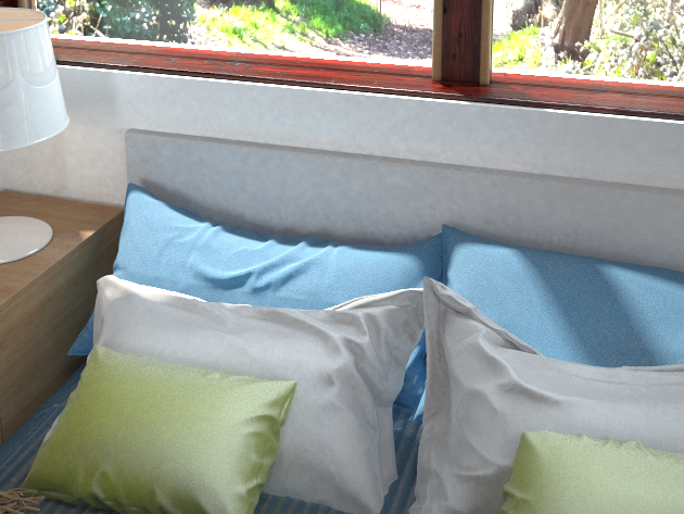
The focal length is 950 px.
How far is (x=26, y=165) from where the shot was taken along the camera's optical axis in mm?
2777

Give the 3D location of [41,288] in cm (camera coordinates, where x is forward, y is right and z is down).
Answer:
(237, -73, 7)

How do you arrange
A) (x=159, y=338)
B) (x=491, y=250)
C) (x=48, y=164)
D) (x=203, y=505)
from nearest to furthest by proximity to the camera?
(x=203, y=505), (x=159, y=338), (x=491, y=250), (x=48, y=164)

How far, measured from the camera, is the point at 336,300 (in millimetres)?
2268

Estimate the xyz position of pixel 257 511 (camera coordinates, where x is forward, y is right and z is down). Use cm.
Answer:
(198, -16, 47)

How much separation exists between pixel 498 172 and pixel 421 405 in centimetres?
56

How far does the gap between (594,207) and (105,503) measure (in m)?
1.23

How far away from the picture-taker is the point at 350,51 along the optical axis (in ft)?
8.11

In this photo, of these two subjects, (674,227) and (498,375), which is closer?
(498,375)

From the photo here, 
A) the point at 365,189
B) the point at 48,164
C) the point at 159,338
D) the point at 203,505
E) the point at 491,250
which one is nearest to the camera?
the point at 203,505

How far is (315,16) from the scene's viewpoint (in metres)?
2.46

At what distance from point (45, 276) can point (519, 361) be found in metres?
1.16

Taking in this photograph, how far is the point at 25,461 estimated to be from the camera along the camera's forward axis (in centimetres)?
210

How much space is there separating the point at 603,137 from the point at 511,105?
0.73 ft

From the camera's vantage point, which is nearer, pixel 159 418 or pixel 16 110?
pixel 159 418

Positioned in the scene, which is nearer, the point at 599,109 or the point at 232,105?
the point at 599,109

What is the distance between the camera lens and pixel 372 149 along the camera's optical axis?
2.42m

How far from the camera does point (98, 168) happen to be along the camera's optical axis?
270 cm

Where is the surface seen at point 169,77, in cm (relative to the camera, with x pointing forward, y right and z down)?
(251, -46, -47)

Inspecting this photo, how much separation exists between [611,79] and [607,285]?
0.50m

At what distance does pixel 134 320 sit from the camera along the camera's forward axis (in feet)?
7.19

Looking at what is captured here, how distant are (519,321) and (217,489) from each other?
0.74m

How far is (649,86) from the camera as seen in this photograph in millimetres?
2285
